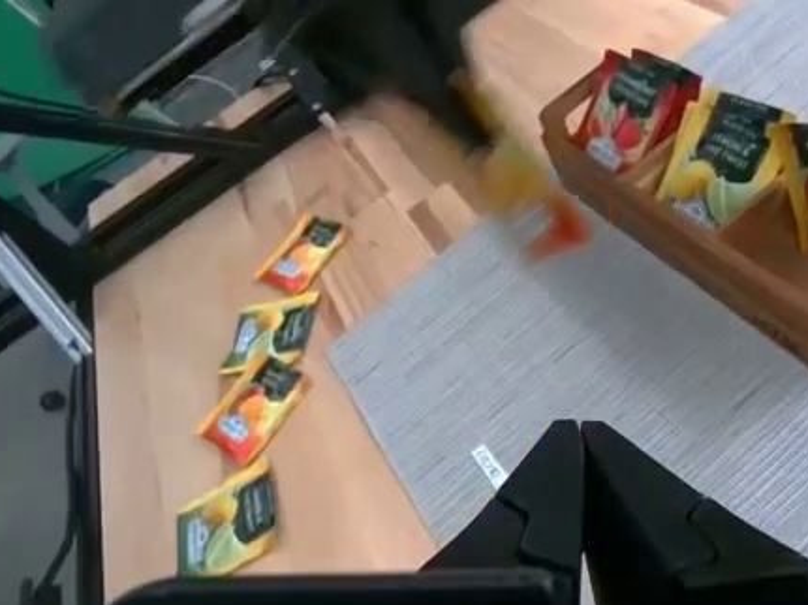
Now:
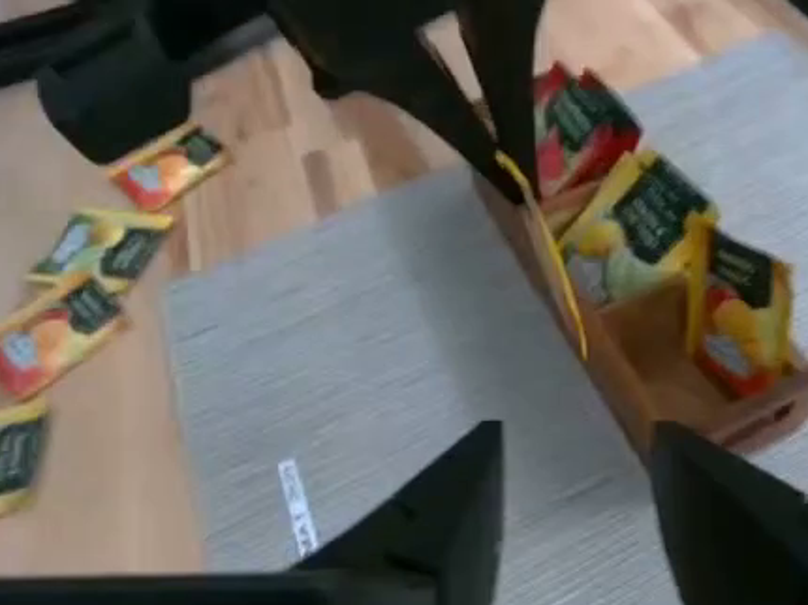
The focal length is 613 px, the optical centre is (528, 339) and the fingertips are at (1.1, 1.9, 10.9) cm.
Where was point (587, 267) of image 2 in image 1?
[689, 209]
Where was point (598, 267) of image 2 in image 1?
[699, 205]
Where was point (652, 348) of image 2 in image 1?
[773, 256]
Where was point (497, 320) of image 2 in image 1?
[620, 283]
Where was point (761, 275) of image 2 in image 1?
out of view
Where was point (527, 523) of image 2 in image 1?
[708, 434]
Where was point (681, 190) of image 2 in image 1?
[752, 110]
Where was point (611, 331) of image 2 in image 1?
[730, 249]
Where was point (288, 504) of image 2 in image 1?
[491, 480]
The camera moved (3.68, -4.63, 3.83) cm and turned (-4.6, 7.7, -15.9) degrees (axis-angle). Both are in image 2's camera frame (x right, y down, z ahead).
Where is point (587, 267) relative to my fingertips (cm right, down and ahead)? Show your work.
Same point in image 1: (689, 209)
Lens distortion: small
Without the rotation = (689, 209) rotated by (4.6, -7.7, 15.9) degrees = (642, 199)
Disparity in y = 199 - 267 = -68 px
Pixels from centre = 199 - 339 = -140 px
Depth = (focal length × move down - pixels from centre × move ahead) / disparity = (613 × (-4.63) - (-140) × 3.83) / (-68) = (-2838.19 - (-536.2)) / (-68) = -2301.99 / (-68) = 33.9 cm
Right of the camera = (x - centre x) × depth / focal length = (587 - 528) × 33.9 / 613 = 3.3 cm
Down from the camera = (y - centre y) × depth / focal length = (267 - 339) × 33.9 / 613 = -4.0 cm
From the fingertips = (right, down, depth) - fingertips = (3.3, -4.0, 33.9) - (1.1, 1.9, 10.9) = (2.2, -5.9, 23.0) cm
Would the fingertips close on that exact spot? no
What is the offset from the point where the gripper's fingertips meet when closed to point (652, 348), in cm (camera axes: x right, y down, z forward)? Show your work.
Same point in image 1: (773, 256)
Lens distortion: small
Without the rotation = (773, 256) rotated by (4.6, -7.7, 15.9) degrees = (704, 268)
Disparity in y = 268 - 348 = -80 px
Pixels from centre = 268 - 339 = -71 px
Depth = (focal length × move down - pixels from centre × move ahead) / disparity = (613 × (-4.63) - (-71) × 3.83) / (-80) = (-2838.19 - (-271.93)) / (-80) = -2566.26 / (-80) = 32.1 cm
Right of the camera = (x - centre x) × depth / focal length = (652 - 528) × 32.1 / 613 = 6.5 cm
Down from the camera = (y - centre y) × depth / focal length = (348 - 339) × 32.1 / 613 = 0.5 cm
From the fingertips = (right, down, depth) - fingertips = (6.5, 0.5, 32.1) - (1.1, 1.9, 10.9) = (5.4, -1.4, 21.2) cm
Would the fingertips close on that exact spot? no
